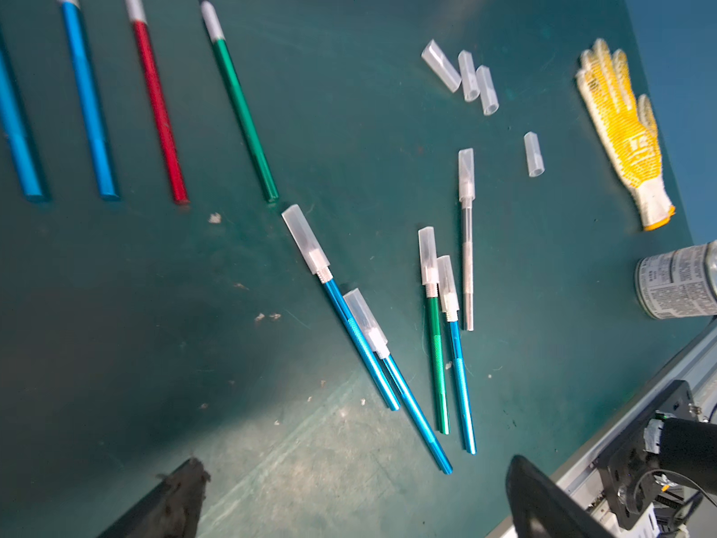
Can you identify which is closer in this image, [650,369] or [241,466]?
[241,466]

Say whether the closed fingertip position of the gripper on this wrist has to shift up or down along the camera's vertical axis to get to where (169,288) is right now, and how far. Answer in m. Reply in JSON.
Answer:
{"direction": "up", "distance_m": 0.046}

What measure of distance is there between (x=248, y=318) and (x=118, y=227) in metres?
0.076

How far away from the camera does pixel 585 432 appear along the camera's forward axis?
0.277m

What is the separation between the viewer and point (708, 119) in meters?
0.412

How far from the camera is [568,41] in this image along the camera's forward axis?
13.98 inches

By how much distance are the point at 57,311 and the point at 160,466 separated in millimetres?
83

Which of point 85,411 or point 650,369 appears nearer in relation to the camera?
point 85,411

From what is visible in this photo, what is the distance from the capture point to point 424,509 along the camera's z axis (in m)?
0.196

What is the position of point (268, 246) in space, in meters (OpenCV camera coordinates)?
(-0.054, -0.012, 0.179)

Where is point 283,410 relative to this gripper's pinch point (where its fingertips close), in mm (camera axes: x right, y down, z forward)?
(-42, 20, 76)

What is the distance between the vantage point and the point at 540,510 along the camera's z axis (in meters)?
0.072

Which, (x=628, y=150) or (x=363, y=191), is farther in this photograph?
(x=628, y=150)

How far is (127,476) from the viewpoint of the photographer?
0.135 m

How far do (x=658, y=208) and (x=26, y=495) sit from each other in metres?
0.587

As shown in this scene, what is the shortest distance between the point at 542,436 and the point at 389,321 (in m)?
0.175

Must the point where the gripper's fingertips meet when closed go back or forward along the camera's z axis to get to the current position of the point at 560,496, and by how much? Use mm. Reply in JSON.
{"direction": "back", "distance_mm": 20}

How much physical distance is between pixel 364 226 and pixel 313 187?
1.64 inches

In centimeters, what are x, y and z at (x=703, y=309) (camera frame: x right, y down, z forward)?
(35.9, 3.9, 31.5)

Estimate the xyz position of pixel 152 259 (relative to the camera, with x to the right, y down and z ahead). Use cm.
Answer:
(-10.6, -0.4, 15.4)

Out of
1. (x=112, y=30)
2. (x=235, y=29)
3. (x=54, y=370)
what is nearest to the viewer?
(x=54, y=370)

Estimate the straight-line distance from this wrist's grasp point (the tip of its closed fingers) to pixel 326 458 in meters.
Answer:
0.098

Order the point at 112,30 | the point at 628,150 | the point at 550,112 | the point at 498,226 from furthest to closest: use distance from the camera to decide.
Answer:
the point at 628,150
the point at 550,112
the point at 498,226
the point at 112,30

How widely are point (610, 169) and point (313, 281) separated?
384mm

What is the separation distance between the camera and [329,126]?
209 millimetres

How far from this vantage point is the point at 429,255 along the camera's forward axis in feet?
0.725

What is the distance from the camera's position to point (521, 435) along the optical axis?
24.3cm
